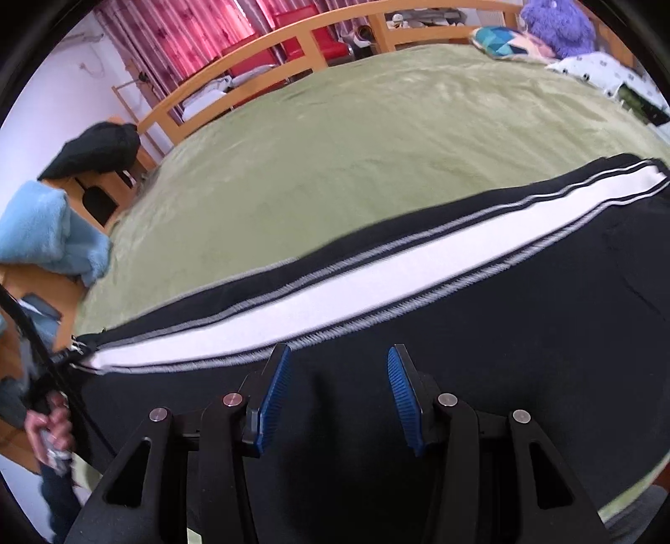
camera range to point (250, 248) (mm) ... 286
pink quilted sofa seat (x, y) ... not in this picture
estimated 3D distance, point (290, 171) to point (341, 374) (mm) ... 314
